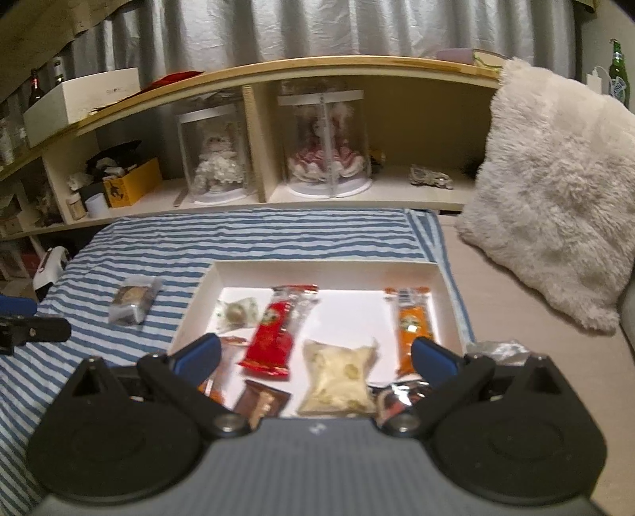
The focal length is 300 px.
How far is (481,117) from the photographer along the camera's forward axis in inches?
25.69

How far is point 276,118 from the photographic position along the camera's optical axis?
592 mm

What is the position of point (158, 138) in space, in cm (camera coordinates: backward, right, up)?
(-82.1, -53.8, 44.2)

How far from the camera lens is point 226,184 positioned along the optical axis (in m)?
0.629

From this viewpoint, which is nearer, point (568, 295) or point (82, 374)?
point (82, 374)

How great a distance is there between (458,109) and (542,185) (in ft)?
1.497

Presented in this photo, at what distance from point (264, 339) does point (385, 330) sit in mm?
150

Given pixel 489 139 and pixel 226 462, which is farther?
pixel 489 139

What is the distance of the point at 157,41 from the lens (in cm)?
61.7

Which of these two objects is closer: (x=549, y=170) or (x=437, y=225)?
(x=549, y=170)

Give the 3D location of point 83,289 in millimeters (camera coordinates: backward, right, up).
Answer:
(-430, -446, -39)

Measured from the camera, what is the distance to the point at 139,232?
575 millimetres

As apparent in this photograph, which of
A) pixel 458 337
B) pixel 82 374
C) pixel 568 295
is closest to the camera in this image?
pixel 82 374

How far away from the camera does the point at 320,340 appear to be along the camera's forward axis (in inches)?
14.11

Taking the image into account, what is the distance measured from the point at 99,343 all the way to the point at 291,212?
43.3 centimetres

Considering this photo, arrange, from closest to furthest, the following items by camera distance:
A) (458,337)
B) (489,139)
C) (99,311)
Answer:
1. (458,337)
2. (99,311)
3. (489,139)

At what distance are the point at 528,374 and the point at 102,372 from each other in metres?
0.126

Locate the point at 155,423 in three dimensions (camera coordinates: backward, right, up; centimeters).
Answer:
(-5.1, -3.5, -3.3)

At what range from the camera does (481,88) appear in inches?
23.75

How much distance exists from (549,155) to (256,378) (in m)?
0.501

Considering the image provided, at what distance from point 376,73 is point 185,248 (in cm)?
46.9

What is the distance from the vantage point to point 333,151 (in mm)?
557

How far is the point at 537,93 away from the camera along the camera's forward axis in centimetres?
30.6
